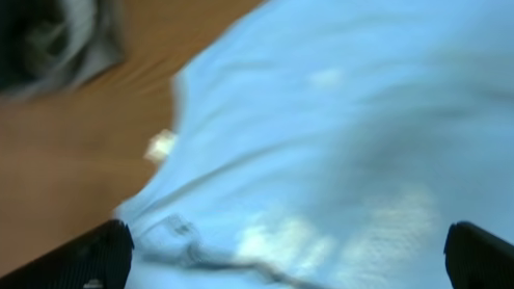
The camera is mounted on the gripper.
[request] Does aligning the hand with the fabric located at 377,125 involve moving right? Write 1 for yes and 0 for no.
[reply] 1
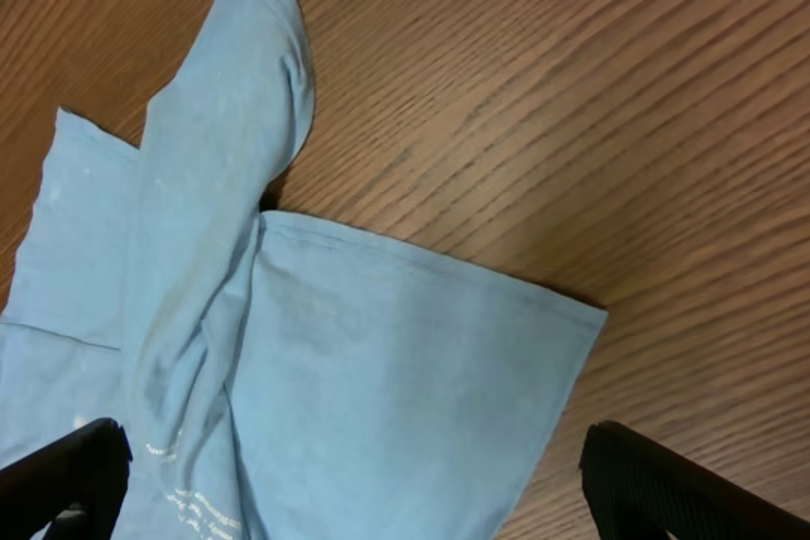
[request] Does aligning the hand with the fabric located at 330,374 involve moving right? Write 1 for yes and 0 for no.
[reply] 0
